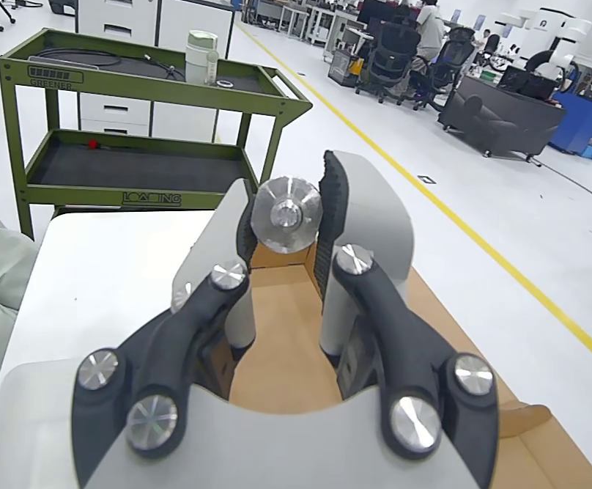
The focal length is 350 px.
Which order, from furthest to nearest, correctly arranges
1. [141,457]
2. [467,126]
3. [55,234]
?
[467,126] → [55,234] → [141,457]

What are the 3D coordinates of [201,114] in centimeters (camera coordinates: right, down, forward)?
(-55.1, -73.9, 193.6)

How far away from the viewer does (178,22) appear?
4.984 ft

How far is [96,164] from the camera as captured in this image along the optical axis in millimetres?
1055

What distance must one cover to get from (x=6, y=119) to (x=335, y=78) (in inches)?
167.72

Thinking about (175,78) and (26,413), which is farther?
(175,78)

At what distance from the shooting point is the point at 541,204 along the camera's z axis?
280.0cm

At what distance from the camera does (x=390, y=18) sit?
3928mm

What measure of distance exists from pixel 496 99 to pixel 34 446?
4.119 meters

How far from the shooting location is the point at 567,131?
427.5 cm

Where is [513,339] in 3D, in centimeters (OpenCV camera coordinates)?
(91.2, 40.0, 151.4)

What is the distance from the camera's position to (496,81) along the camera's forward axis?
3.676 metres

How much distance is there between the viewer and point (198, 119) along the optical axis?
1949 millimetres

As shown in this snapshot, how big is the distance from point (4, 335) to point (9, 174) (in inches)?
52.12

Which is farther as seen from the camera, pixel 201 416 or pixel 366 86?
pixel 366 86

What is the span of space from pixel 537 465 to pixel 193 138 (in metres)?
1.990

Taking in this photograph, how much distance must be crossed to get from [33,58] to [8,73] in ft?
0.383

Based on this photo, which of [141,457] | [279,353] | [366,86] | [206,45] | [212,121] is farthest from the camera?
[366,86]

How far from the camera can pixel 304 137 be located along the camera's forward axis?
2.638 m

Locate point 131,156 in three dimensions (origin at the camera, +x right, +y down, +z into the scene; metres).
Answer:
(-0.552, -0.289, 1.143)

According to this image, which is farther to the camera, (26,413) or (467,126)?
(467,126)

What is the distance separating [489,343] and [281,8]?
624.1 cm

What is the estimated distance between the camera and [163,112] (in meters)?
1.854
